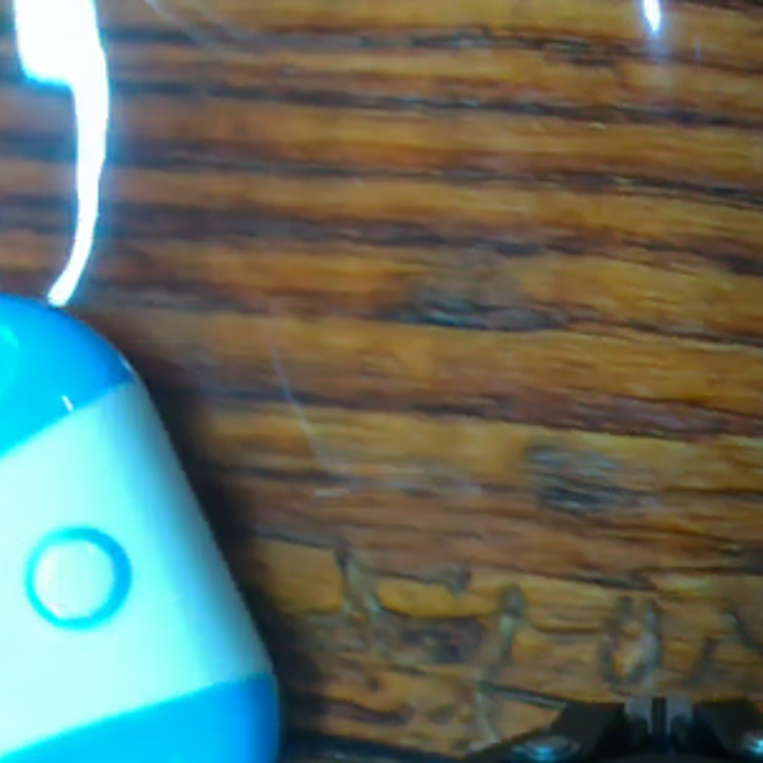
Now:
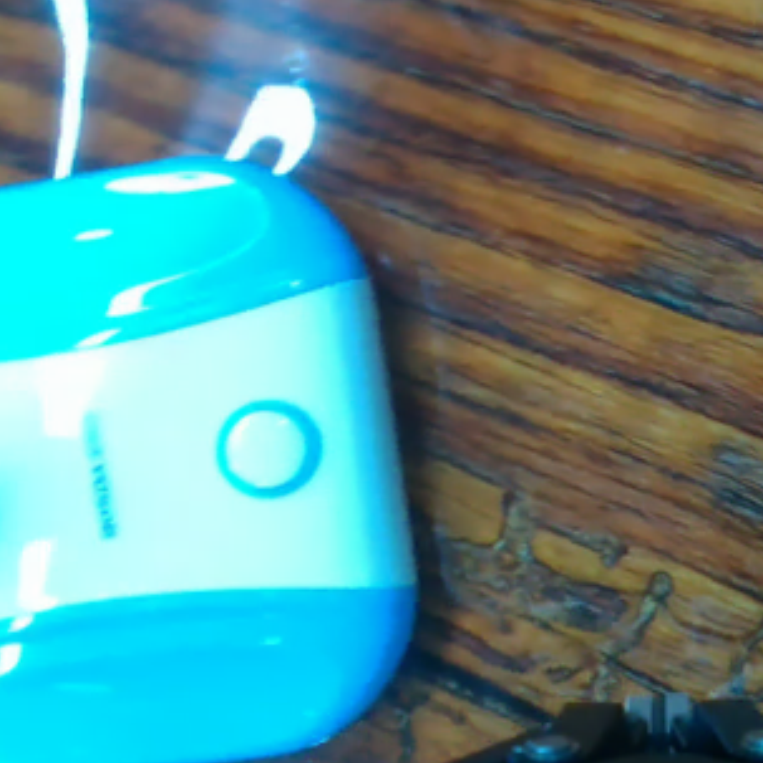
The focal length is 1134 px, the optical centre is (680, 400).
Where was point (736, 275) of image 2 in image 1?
[501, 277]
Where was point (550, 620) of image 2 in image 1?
[416, 665]
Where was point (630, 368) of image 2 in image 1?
[425, 396]
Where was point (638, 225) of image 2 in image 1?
[394, 253]
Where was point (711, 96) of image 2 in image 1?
[431, 107]
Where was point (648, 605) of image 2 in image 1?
[505, 622]
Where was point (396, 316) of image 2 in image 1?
[180, 407]
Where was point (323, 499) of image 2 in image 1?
[147, 611]
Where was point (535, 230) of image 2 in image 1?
[294, 285]
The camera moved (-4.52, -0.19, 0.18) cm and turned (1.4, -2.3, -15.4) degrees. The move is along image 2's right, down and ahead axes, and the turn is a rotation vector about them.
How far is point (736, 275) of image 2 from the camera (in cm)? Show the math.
Match in image 1: (501, 277)
Lens distortion: small
With the camera's turn undone = (501, 277) rotated by (-1.4, 2.3, 15.4) degrees = (582, 268)
Shift in x = 582 - 736 = -154 px
Pixels from centre = 582 - 680 = -98 px
Depth = (focal length * move right - pixels from centre * move ahead) / shift = (1134 * (-4.52) - (-98) * 0.18) / (-154) = (-5125.68 - (-17.64)) / (-154) = -5108.04 / (-154) = 33.2 cm
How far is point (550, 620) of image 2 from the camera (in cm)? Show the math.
Match in image 1: (416, 665)
Lens distortion: small
With the camera's turn undone = (416, 665) rotated by (-1.4, 2.3, 15.4) degrees = (398, 618)
Shift in x = 398 - 550 = -152 px
Pixels from centre = 398 - 680 = -282 px
Depth = (focal length * move right - pixels from centre * move ahead) / shift = (1134 * (-4.52) - (-282) * 0.18) / (-152) = (-5125.68 - (-50.76)) / (-152) = -5074.92 / (-152) = 33.4 cm
